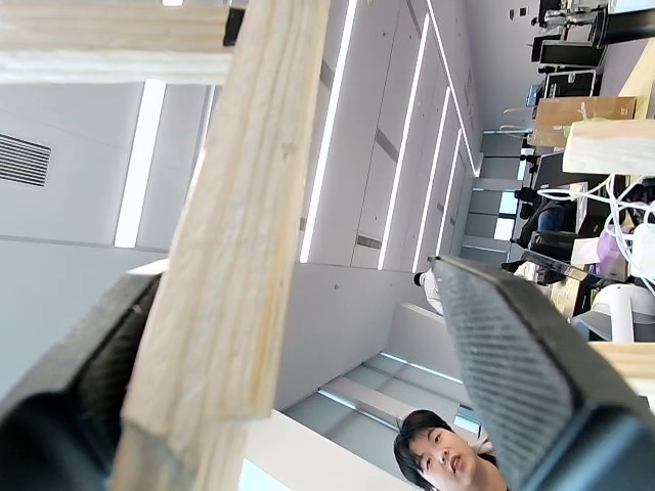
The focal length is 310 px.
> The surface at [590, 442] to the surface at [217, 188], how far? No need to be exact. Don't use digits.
Eight centimetres.
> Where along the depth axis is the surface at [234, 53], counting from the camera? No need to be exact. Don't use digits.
Eight centimetres.
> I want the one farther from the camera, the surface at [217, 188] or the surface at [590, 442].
The surface at [217, 188].
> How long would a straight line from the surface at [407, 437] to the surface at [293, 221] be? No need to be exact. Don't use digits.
One hundred six centimetres.
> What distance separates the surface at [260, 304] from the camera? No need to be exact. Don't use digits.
Six centimetres.
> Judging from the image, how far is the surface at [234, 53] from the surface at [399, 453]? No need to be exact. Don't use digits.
One hundred eleven centimetres.
